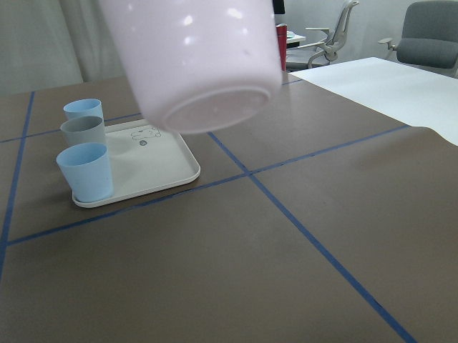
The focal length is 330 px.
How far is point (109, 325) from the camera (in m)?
0.359
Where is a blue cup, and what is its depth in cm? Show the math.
Location: (83, 107)
Edge pixels: (63, 109), (101, 107)
Apparent size = √((101 − 63)² + (109 − 107)²) = 38 px
Actual size ≈ 7.8 cm
Depth = focal length × actual size ÷ apparent size = 330 × 7.8 ÷ 38 = 67.7 cm
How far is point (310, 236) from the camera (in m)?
0.457
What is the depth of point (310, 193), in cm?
54.1
